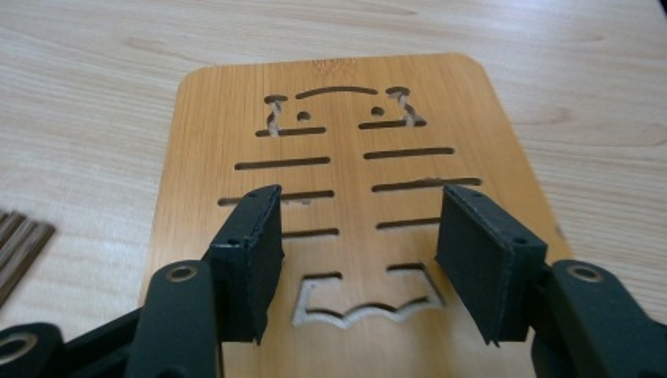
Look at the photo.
I'd like the distance from the camera to the spot at (x=556, y=271). Tell me briefly.
=> Looks like 0.063 m.
I'd like the distance from the camera to the spot at (x=339, y=59). Tell me briefly.
=> Looks like 0.166 m.
I'd like the distance from the camera to the spot at (x=560, y=68). Tell me briefly.
=> Looks like 0.167 m.
I'd like the distance from the camera to the spot at (x=384, y=323). Tell me briefly.
=> Looks like 0.103 m.
I'd like the distance from the camera to the spot at (x=634, y=25). Tell me briefly.
=> Looks like 0.185 m.
I'd like the distance from the camera to the spot at (x=497, y=186). Tell me briefly.
=> Looks like 0.128 m.
